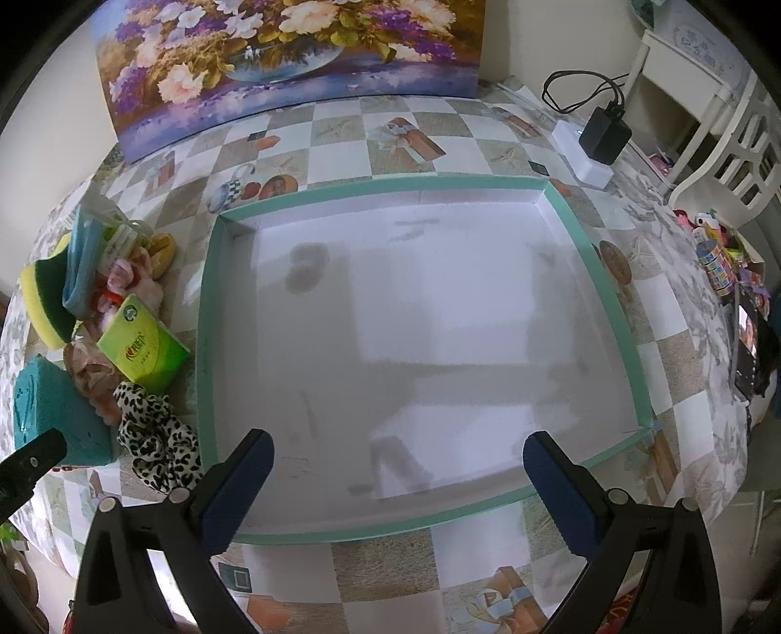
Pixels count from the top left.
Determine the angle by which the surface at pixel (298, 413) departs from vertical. 90°.
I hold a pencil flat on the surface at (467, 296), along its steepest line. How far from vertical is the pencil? 90°.
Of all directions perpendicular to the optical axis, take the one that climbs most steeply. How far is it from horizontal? 25°.
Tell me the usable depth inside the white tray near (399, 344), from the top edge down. 0.8 inches.
